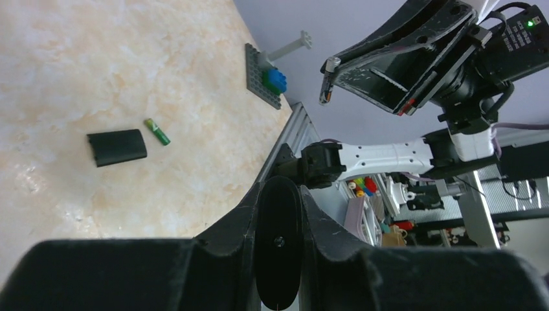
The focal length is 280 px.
**Question:** Please report the distance between the lens and the spot at pixel (457, 28).
A. 0.754 m
B. 1.378 m
C. 0.226 m
D. 0.413 m
**Answer:** C

**Question:** Please report the distance between the lens and the spot at pixel (315, 78).
A. 0.809 m
B. 1.253 m
C. 0.337 m
D. 0.522 m
**Answer:** A

**Question:** Please report the distance between the lens and the spot at pixel (527, 164).
A. 0.845 m
B. 1.266 m
**Answer:** A

